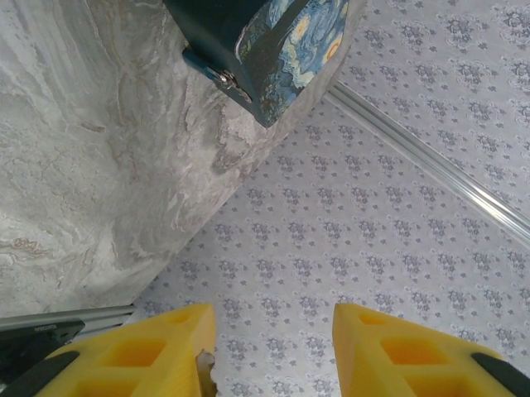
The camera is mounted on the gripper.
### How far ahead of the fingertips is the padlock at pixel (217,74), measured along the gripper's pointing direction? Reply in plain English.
Approx. 0.225 m.

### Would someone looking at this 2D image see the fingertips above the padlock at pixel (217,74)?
No.

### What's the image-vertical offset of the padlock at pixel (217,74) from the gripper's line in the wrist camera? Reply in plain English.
0.048 m up relative to the gripper axis.

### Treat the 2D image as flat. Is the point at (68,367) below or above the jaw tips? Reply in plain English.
In the 2D image, the point at (68,367) is below the jaw tips.

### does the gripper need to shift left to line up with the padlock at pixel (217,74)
yes

